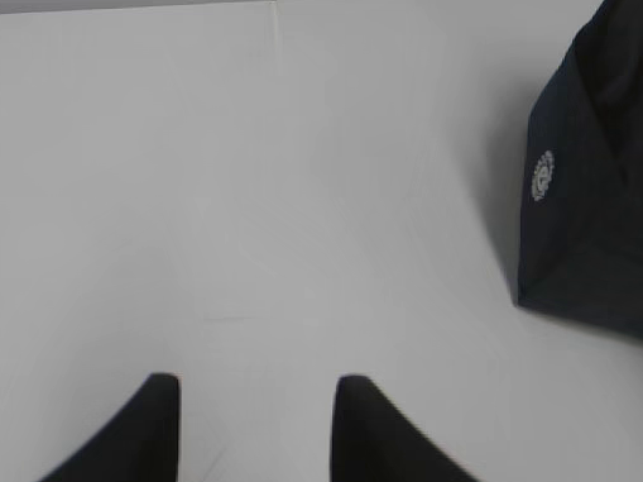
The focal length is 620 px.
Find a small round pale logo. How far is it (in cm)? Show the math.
Pixel: (543, 176)
Edges: (536, 201), (548, 151)
Size in the image = sqrt((548 - 536)^2 + (201 - 151)^2) = 51 px
Actual size ≈ 3.4 cm
Depth = focal length * actual size / size in the image = 620 * 3.4 / 51 = 41.3 cm
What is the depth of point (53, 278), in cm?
43.5
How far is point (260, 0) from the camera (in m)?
0.716
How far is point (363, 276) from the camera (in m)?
0.435
